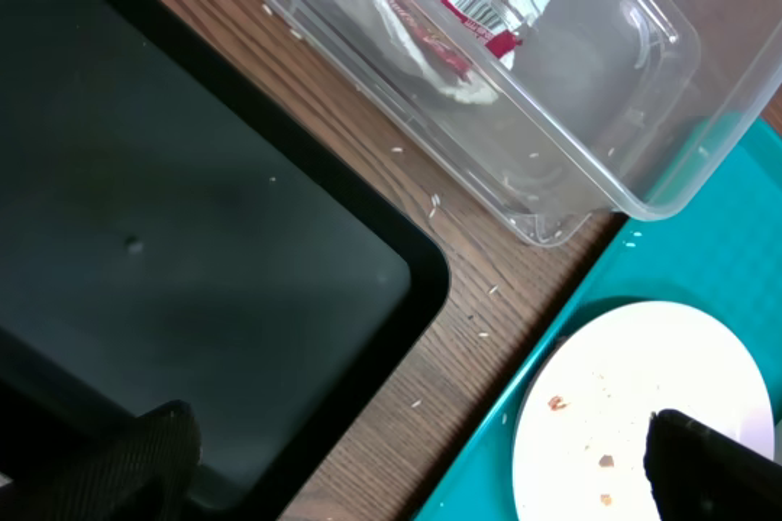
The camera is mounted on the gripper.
Is the strip of image to the left of the white plate at pixel (656,359) wider than the strip to its right? Answer: Yes
To back away from the white plate at pixel (656,359), should the gripper move toward the left or right side of the image? Answer: Left
